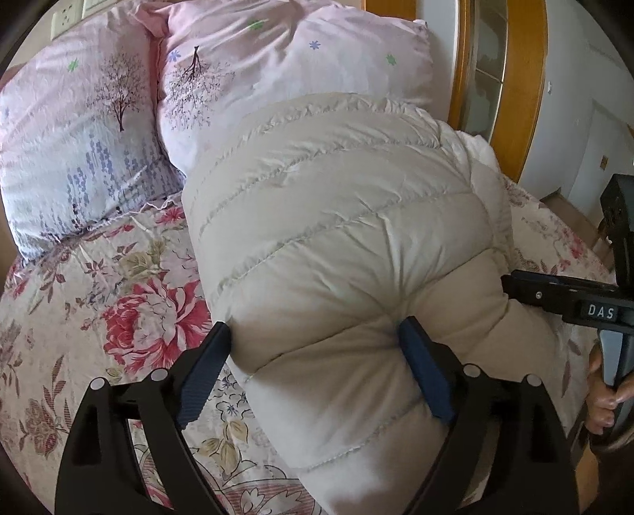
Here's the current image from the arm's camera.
* **the spot at (358, 91) camera range:** 0.312 m
* **the spot at (367, 418) range from camera:** 0.075 m
* **depth of the spot at (373, 423):** 0.073 m
